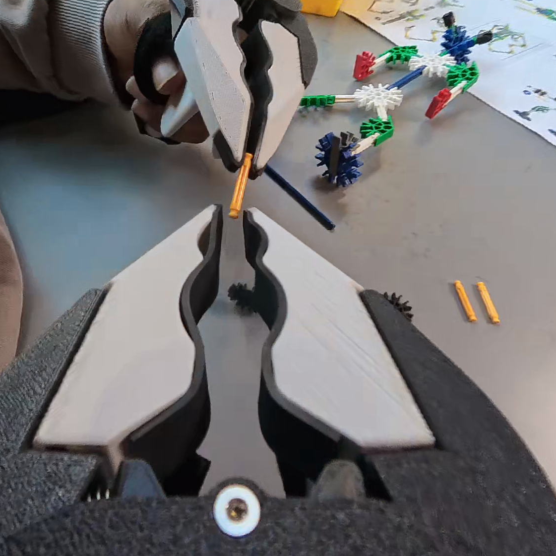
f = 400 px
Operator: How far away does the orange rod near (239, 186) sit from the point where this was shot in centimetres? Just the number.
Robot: 14.4
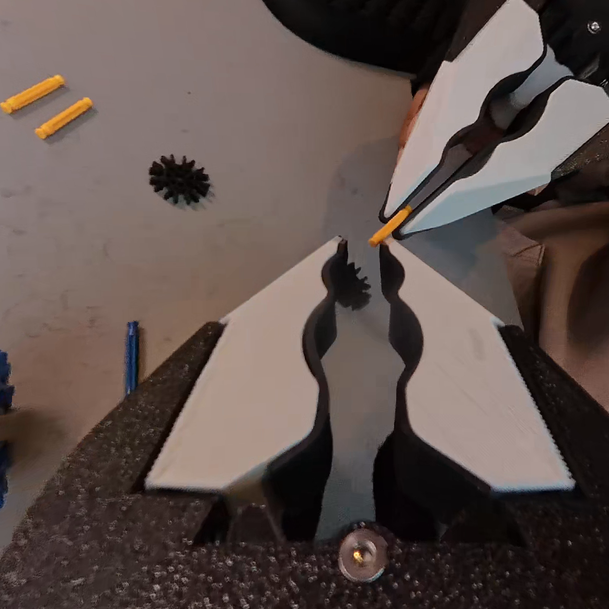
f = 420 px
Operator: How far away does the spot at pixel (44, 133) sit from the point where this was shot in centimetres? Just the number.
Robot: 16.9
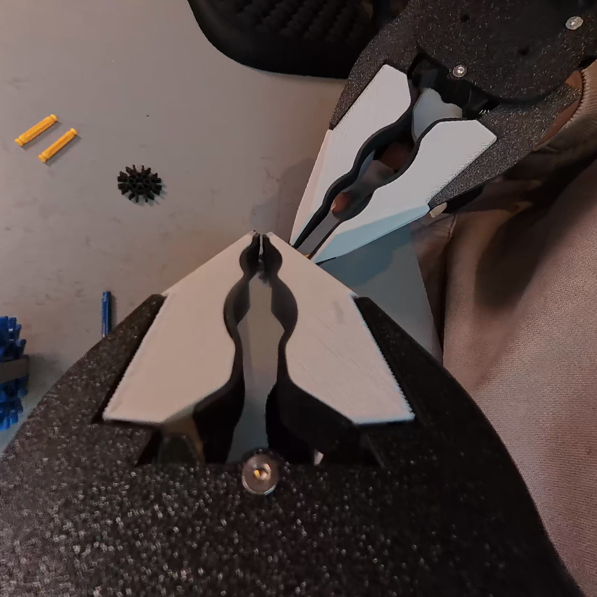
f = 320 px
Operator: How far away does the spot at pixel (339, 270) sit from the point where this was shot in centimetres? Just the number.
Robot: 21.1
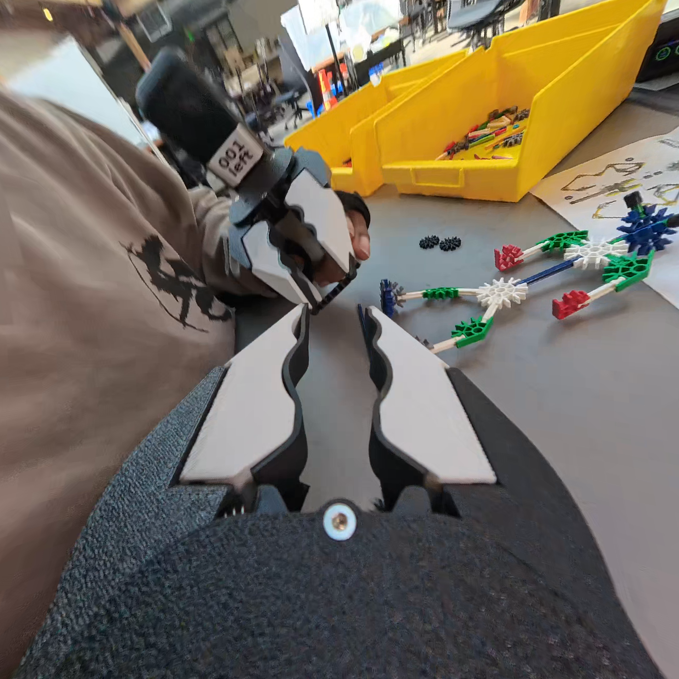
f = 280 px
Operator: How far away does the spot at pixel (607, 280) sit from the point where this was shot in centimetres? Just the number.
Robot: 20.5
